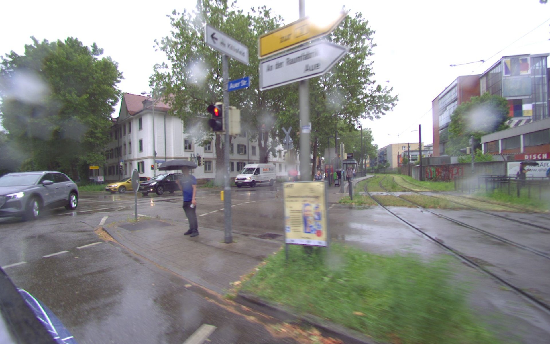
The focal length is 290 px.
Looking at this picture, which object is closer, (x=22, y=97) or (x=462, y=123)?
(x=22, y=97)

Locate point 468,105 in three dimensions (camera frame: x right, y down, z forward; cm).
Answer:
(3051, -988, 4418)

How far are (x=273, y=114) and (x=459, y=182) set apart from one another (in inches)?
837

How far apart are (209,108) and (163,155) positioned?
1406 inches

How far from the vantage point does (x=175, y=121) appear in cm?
3979

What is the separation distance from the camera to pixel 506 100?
41461mm

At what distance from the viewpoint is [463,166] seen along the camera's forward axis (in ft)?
79.3

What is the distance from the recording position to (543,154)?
19.5 meters

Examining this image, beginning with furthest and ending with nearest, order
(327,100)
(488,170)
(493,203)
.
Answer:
(488,170) > (493,203) > (327,100)

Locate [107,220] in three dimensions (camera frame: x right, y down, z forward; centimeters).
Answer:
(-510, 150, 894)

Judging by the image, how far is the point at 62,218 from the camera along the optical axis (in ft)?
32.1

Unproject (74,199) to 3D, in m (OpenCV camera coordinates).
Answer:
(-8.63, 1.20, 12.54)

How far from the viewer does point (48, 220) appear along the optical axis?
951 centimetres

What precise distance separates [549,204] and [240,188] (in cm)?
2423

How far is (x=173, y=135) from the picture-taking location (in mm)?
39581

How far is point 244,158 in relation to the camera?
50.1m

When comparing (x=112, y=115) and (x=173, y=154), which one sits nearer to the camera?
(x=173, y=154)

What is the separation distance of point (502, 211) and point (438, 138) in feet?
208

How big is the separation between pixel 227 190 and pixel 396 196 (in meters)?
12.9

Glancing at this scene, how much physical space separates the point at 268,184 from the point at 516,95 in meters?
39.6

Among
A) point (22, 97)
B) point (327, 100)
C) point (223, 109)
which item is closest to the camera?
point (327, 100)

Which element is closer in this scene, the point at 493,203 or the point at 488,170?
the point at 493,203

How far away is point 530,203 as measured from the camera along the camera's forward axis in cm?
1085
